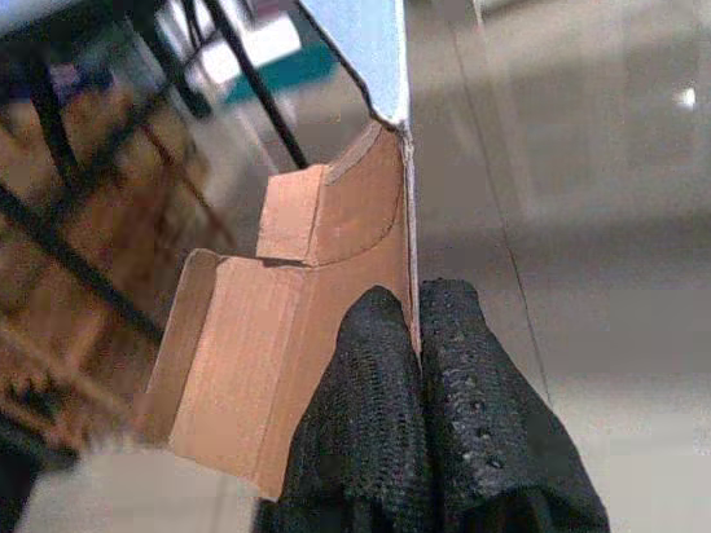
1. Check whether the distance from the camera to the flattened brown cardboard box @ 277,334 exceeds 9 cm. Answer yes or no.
yes
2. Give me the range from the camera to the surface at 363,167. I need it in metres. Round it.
0.19
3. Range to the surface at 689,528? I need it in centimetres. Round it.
59
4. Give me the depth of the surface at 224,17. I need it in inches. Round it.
40
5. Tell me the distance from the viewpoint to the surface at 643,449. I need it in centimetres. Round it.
66
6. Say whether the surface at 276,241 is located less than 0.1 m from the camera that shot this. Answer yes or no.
no
